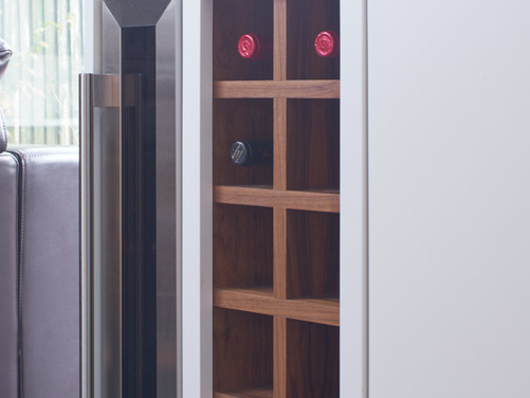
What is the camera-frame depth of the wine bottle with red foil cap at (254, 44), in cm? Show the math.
Opposite edges: (237, 46), (271, 46)
Actual size across the view: about 4.2 cm
Apparent size = 271 - 237 = 34 px
Focal length: about 1120 px
Distance from the camera = focal length * actual size / apparent size = 1120 * 4.2 / 34 = 138.4 cm
